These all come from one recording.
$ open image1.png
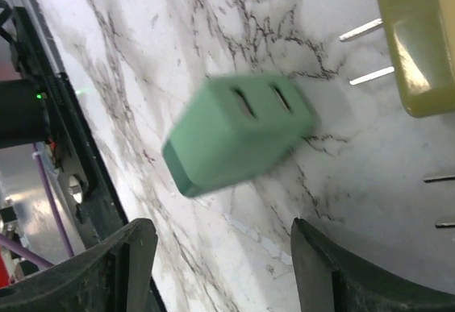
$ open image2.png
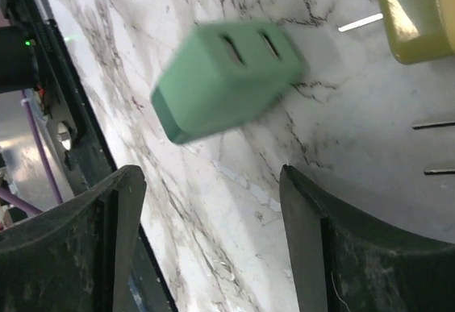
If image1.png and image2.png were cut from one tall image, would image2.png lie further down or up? down
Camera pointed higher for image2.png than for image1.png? no
